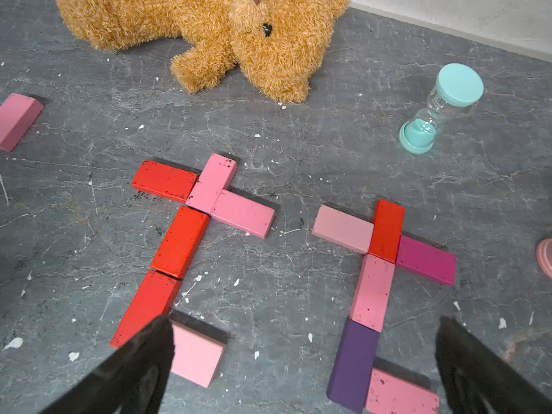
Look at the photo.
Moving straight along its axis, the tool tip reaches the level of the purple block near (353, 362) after 7.8 centimetres.
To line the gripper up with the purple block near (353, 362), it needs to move 3.8 centimetres to the right.
